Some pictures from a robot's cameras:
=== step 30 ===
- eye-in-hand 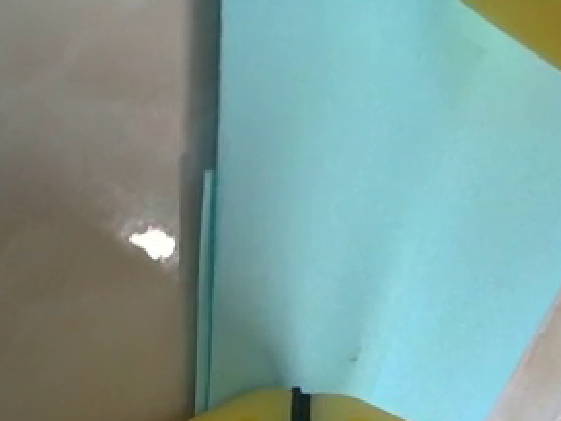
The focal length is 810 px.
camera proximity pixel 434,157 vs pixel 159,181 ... pixel 159,181
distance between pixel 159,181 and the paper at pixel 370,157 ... 2.8 centimeters
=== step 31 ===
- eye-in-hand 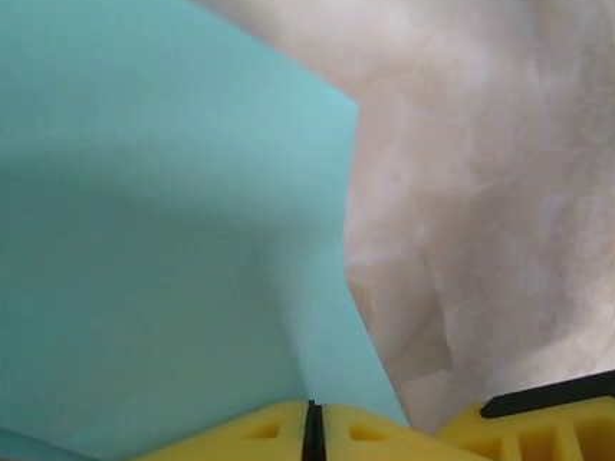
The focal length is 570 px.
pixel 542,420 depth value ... 11.3 centimeters
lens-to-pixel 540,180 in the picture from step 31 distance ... 15.2 centimeters
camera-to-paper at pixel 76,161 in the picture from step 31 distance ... 6.6 centimeters
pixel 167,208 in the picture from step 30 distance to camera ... 7.9 centimeters
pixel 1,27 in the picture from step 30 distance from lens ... 6.3 centimeters
